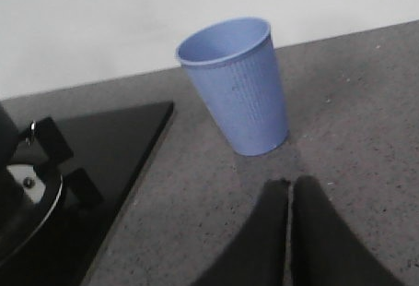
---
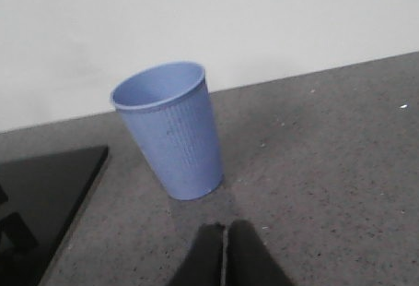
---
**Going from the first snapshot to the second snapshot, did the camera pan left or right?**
right

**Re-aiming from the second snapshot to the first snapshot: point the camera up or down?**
down

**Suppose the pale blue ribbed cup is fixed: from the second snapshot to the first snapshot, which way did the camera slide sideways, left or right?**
left

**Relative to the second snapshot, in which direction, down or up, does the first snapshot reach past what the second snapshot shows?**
down

